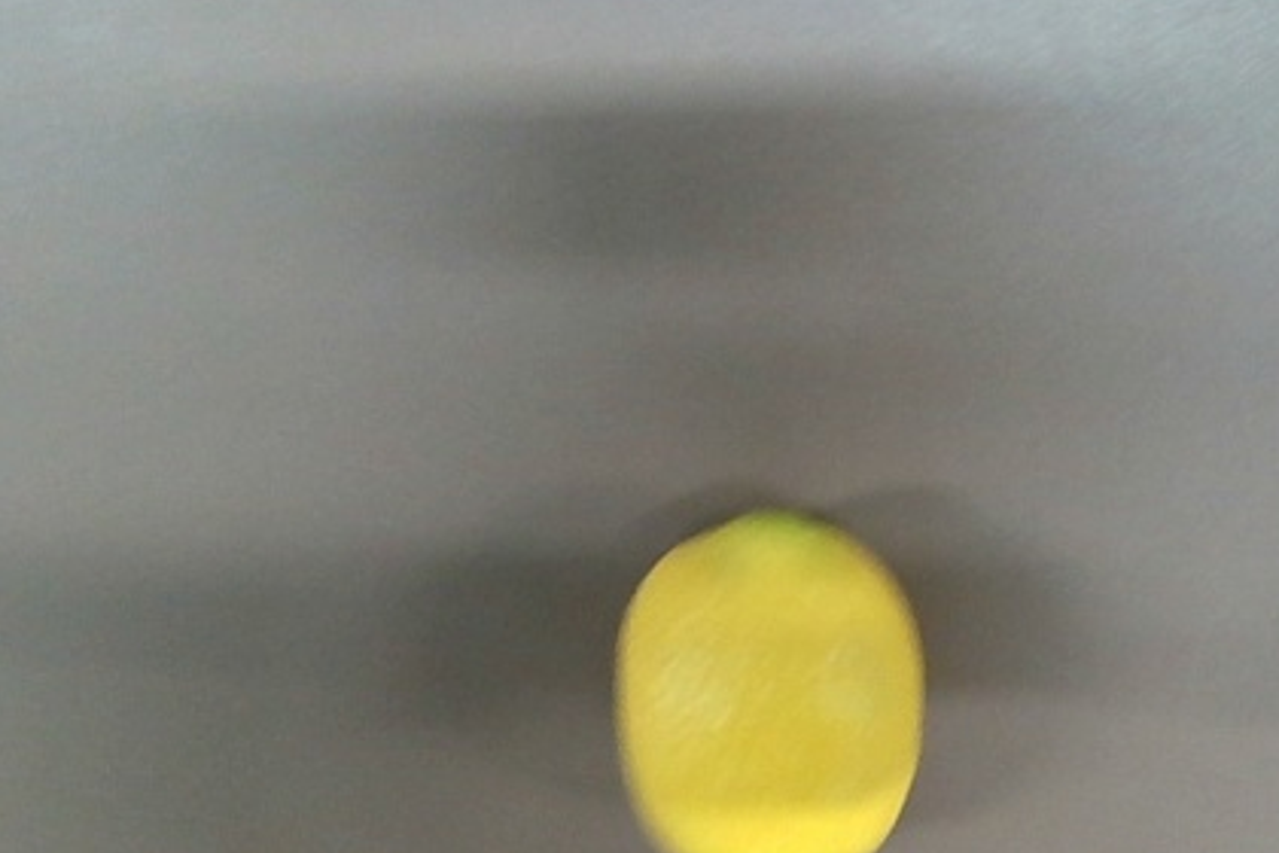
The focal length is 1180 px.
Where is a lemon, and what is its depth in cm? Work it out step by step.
Location: (771, 705)
Edges: (616, 705), (924, 705)
Span in the image = 924 − 616 = 308 px
True span ≈ 6.2 cm
Distance from the camera = focal length × true span / span in the image = 1180 × 6.2 / 308 = 23.8 cm
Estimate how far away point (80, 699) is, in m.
0.301
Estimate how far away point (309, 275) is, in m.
0.252
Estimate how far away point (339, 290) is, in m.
0.252
